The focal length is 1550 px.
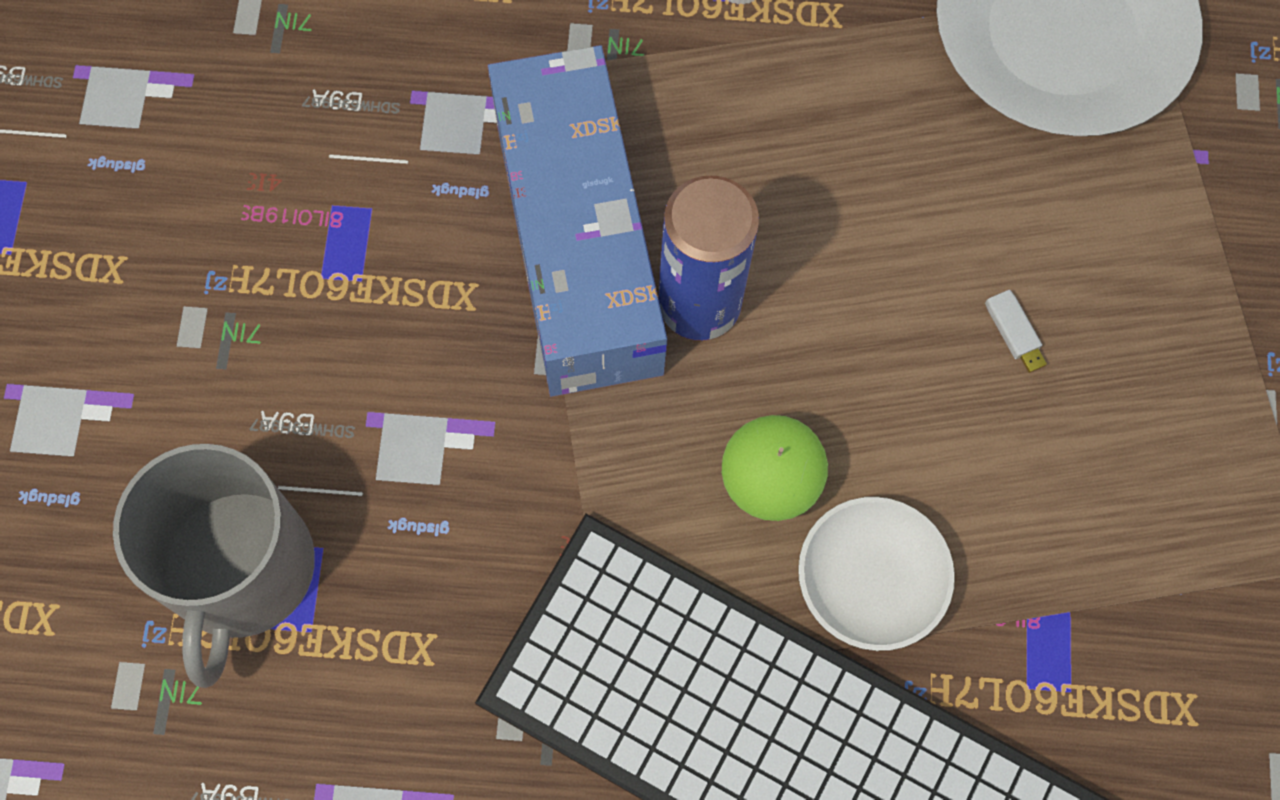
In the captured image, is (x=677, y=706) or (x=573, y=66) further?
(x=573, y=66)

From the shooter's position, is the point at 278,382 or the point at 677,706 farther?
the point at 278,382

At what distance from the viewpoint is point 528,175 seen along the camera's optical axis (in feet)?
3.105

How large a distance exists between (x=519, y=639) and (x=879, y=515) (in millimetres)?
228

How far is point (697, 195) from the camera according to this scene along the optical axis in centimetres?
87.1

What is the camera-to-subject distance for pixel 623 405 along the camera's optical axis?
3.190 ft

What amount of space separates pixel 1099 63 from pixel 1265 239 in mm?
161

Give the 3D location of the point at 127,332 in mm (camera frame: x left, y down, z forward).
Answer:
(325, -43, 985)

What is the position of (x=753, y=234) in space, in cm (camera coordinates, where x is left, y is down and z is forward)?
(-6.3, -9.2, 86.7)

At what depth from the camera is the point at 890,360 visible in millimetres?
984

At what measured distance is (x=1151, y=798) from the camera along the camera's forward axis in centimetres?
90.5

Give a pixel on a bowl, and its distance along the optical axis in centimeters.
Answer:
(876, 573), 93.7 centimeters

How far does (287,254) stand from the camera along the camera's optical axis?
3.291 feet

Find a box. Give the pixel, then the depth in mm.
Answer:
(578, 221), 937 mm

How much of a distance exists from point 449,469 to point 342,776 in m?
0.193

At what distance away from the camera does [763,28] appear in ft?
3.480

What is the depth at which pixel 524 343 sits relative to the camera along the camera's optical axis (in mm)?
986

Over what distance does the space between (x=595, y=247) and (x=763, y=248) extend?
13.1 cm

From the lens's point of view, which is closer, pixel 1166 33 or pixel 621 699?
pixel 621 699
